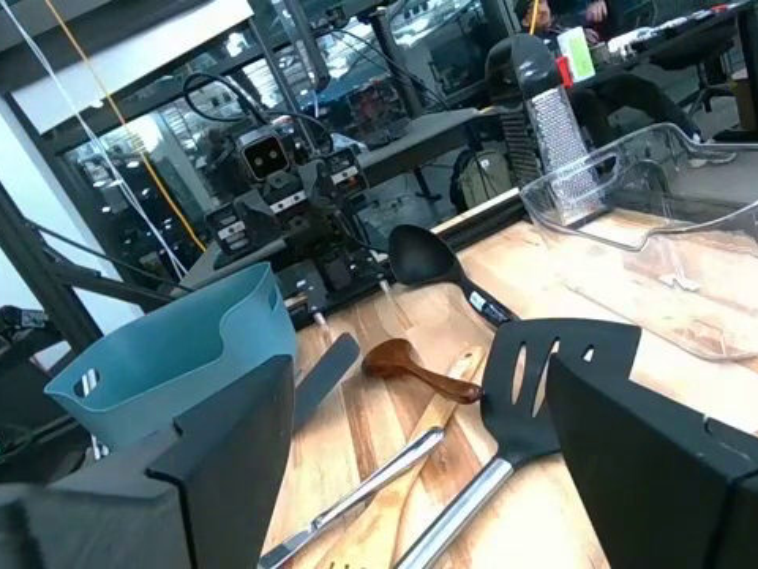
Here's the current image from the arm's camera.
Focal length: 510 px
Q: Give the straight-line distance between the silvery metal handle seen at (419, 449) and the tool tip.
A: 288 mm
Q: What distance is the dark brown spoon from the robot's fingertips?
A: 410 mm
